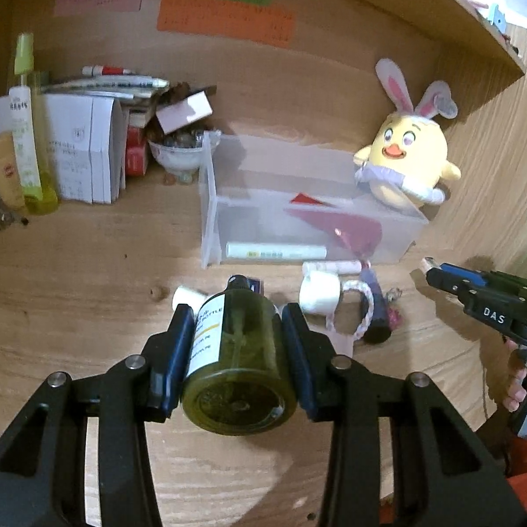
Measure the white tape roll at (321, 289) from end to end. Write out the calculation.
Real span ≈ 3.6 cm
Edges: (316, 314), (323, 272)
Apparent span = √((323 − 316)² + (314 − 272)²) = 43 px
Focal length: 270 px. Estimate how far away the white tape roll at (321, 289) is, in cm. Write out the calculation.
Depth = focal length × real span ÷ apparent span = 270 × 3.6 ÷ 43 = 22.6 cm
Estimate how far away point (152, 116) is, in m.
0.336
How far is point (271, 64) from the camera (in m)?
0.362
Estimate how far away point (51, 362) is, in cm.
15.2
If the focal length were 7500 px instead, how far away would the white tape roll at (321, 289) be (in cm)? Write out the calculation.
Depth = focal length × real span ÷ apparent span = 7500 × 3.6 ÷ 43 = 627.9 cm
